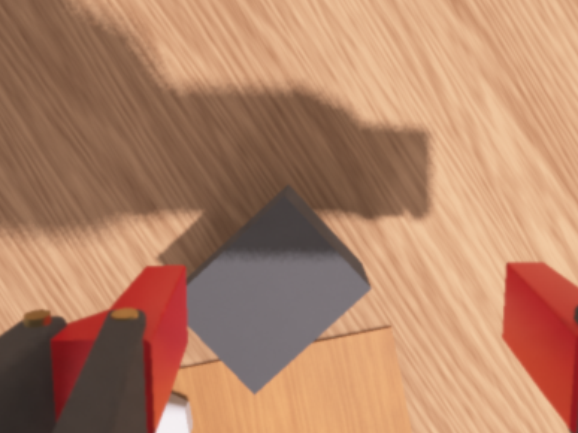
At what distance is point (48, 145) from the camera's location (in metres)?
0.254

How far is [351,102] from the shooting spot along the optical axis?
0.249m

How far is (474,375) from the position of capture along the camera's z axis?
10.31 inches

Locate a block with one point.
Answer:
(272,290)

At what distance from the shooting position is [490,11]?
0.796 feet

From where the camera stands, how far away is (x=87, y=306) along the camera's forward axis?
10.34 inches

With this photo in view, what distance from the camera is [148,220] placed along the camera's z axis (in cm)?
25.7
